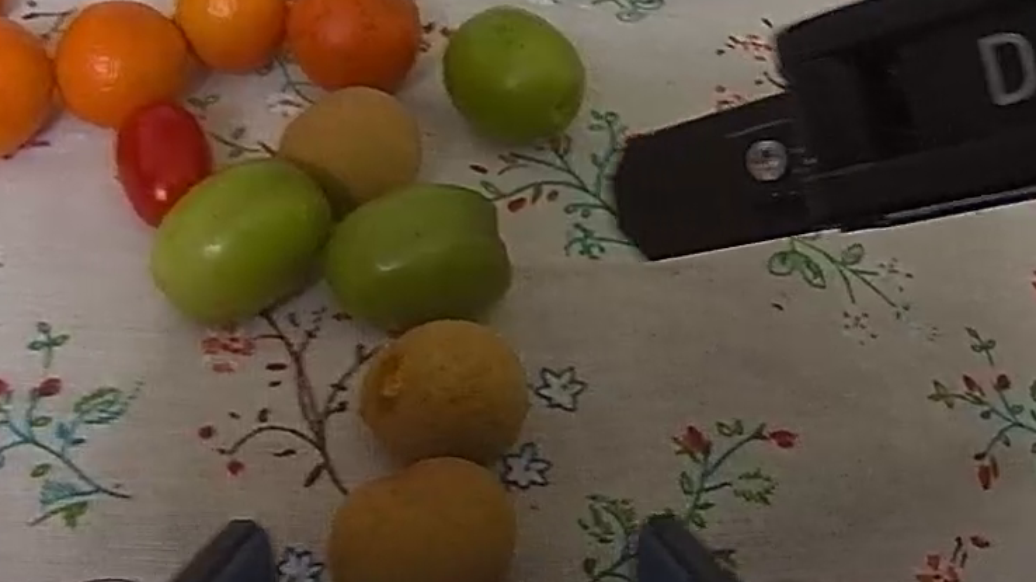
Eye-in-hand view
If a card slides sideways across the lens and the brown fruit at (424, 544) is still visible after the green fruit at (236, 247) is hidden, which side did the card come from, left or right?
left
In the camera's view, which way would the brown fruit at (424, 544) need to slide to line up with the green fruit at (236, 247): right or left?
left
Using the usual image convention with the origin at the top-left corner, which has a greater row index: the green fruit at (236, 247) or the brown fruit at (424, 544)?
the brown fruit
